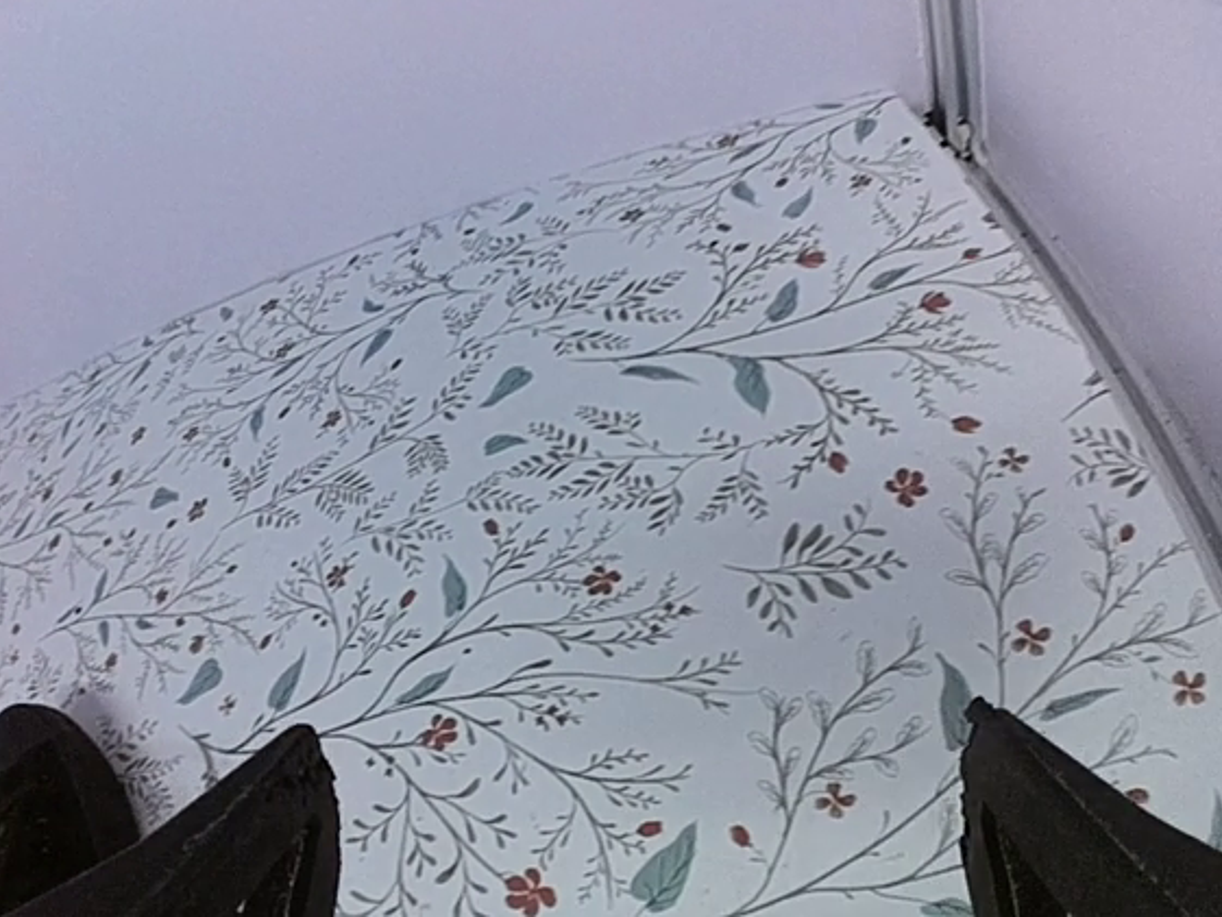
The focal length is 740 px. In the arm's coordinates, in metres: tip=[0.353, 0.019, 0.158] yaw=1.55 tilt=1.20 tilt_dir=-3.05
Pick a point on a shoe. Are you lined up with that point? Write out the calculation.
Shoe: at (57, 802)
Going straight down, the gripper lands at: (785, 864)
Gap right in the image ≈ -0.331 m
Gap up in the image ≈ -0.003 m
Image right, in the arm's axes = (cos(yaw), sin(yaw)) = (cos(1.55), sin(1.55)) = (0.021, 1.000)
Image up, in the arm's axes = (-sin(yaw), cos(yaw)) = (-1.000, 0.021)
Move = gap right × image right + gap up × image up = -0.331 × (0.021, 1.000) + (-0.003) × (-1.000, 0.021) = (-0.004, -0.331) m
New position = tip + move = (0.353, 0.019) + (-0.004, -0.331) = (0.349, -0.312) m
Distance to move = √((-0.004)² + (-0.331)²) = 0.331 m
Lined up (within 0.02 m)? 0.331 ≥ 0.02, so no
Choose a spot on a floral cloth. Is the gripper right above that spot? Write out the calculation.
Floral cloth: at (632, 497)
Going straight down, the gripper lands at: (785, 864)
Gap right in the image ≈ -0.049 m
Gap up in the image ≈ 0.156 m
Image right, in the arm's axes = (cos(yaw), sin(yaw)) = (cos(1.55), sin(1.55)) = (0.021, 1.000)
Image up, in the arm's axes = (-sin(yaw), cos(yaw)) = (-1.000, 0.021)
Move = gap right × image right + gap up × image up = -0.049 × (0.021, 1.000) + 0.156 × (-1.000, 0.021) = (-0.157, -0.046) m
New position = tip + move = (0.353, 0.019) + (-0.157, -0.046) = (0.196, -0.027) m
Distance to move = √((-0.157)² + (-0.046)²) = 0.164 m
Lined up (within 0.02 m)? 0.164 ≥ 0.02, so no
